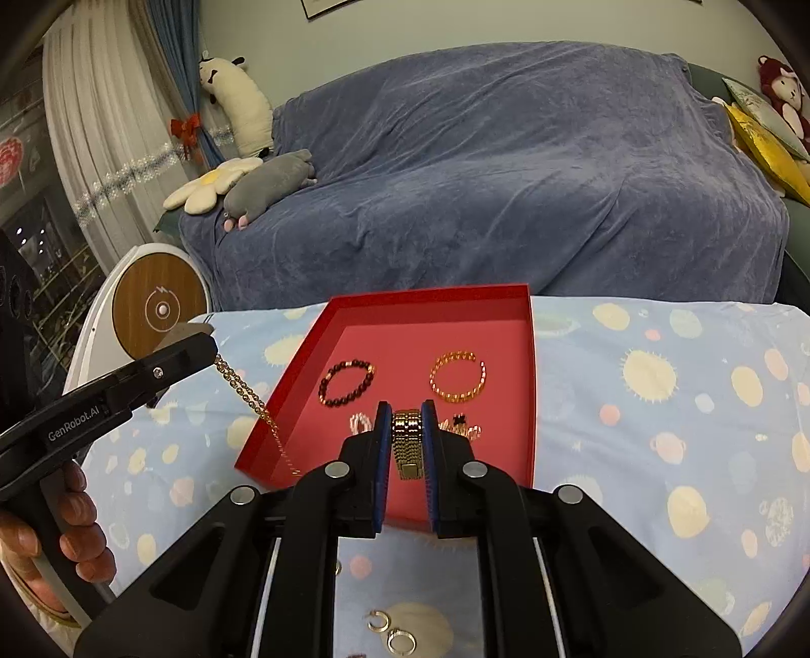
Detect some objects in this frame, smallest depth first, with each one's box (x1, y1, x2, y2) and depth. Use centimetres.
gold ring: [429, 351, 487, 403]; 32.2 cm
red box: [235, 285, 536, 529]; 37.1 cm
white flower pillow: [163, 157, 263, 215]; 102.3 cm
gray plush toy: [224, 149, 317, 232]; 107.7 cm

